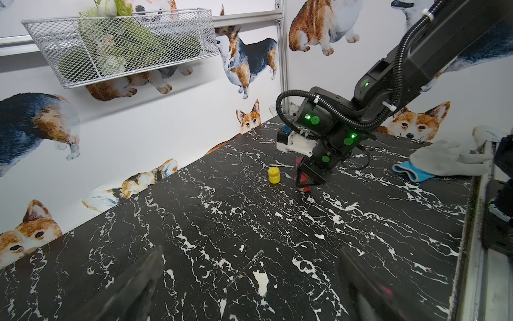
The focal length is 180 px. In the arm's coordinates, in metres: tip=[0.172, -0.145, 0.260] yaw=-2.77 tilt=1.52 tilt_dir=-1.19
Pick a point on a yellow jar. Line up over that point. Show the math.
Yellow jar: pixel (273, 171)
Spot straight below the gripper: below the image
Error right in the image ≈ 0.033 m
Error up in the image ≈ 0.367 m
Image right, in the arm's axes = (cos(yaw), sin(yaw)) = (cos(-2.77), sin(-2.77)) = (-0.932, -0.363)
Image up, in the arm's axes = (-sin(yaw), cos(yaw)) = (0.363, -0.932)
Move = error right × image right + error up × image up = 0.033 × (-0.932, -0.363) + 0.367 × (0.363, -0.932) = (0.102, -0.354) m
New position = tip + move = (0.172, -0.145) + (0.102, -0.354) = (0.274, -0.499) m
Distance to move = √(0.102² + (-0.354)²) = 0.368 m
Already lined up (within 0.02 m)? 0.368 ≥ 0.02, so no
